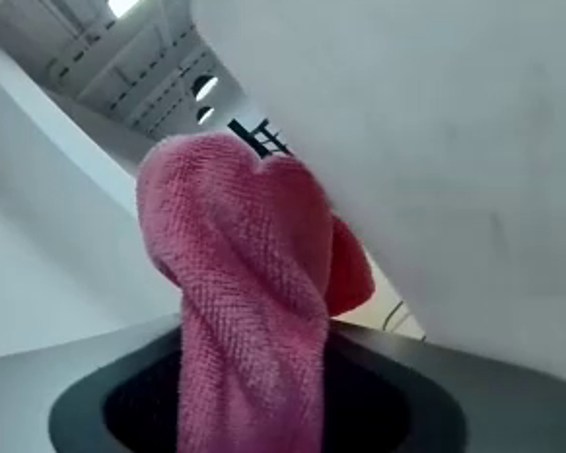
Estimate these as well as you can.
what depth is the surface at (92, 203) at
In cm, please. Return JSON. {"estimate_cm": 95.5}
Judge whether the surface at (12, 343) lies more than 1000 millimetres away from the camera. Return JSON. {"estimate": false}
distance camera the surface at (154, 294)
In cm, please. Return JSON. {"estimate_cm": 106.3}
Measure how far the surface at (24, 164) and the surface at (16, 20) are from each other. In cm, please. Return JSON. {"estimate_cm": 195.2}
